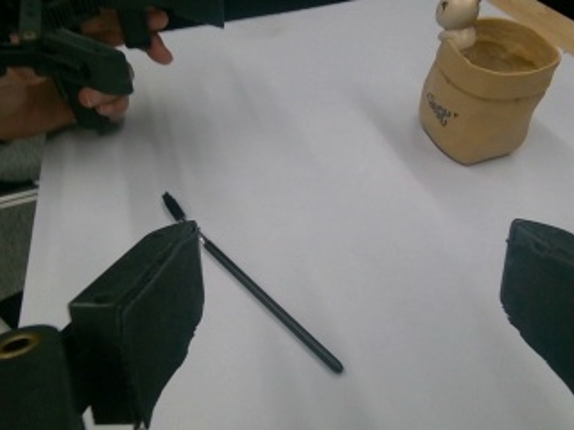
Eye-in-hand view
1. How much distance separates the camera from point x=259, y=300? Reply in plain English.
Point x=259, y=300 sits 0.223 m from the camera.
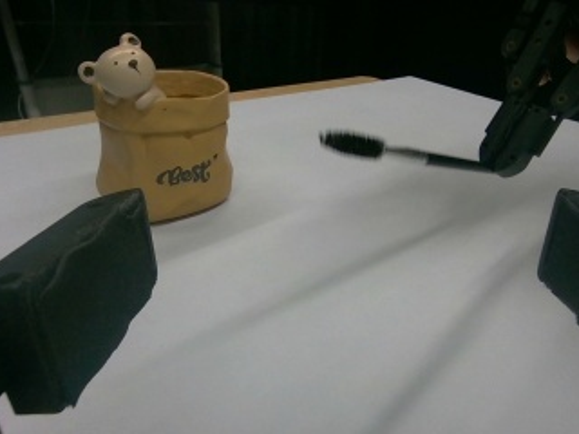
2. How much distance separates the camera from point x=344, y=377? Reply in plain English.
Point x=344, y=377 sits 0.161 m from the camera.
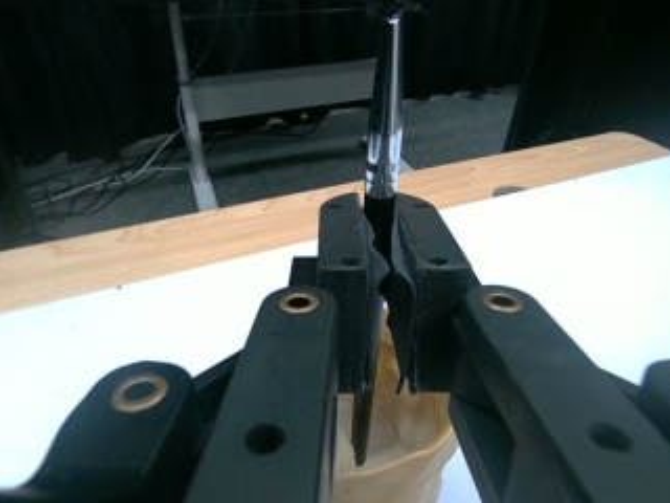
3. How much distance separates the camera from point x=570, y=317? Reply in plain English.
Point x=570, y=317 sits 0.282 m from the camera.
